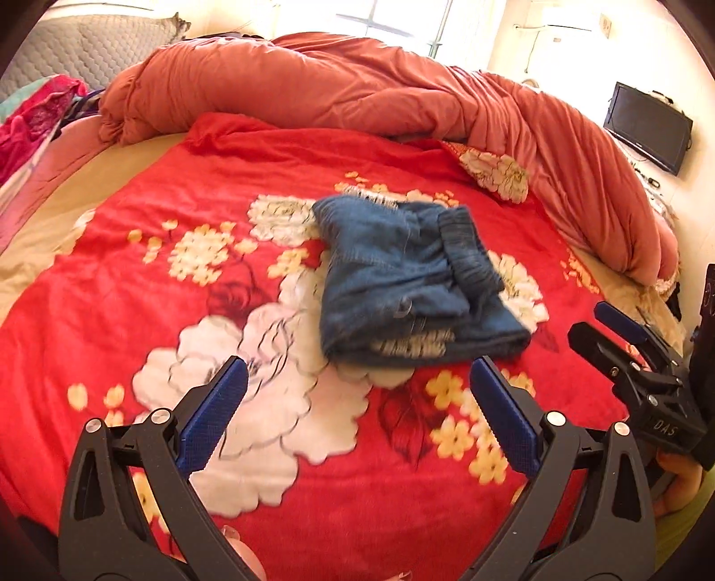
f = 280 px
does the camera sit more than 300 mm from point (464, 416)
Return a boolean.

false

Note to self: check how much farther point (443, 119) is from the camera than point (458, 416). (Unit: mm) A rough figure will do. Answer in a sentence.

The depth gap between point (458, 416) and the farther point (443, 119) is 330 mm.

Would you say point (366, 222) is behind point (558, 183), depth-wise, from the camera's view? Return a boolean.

false

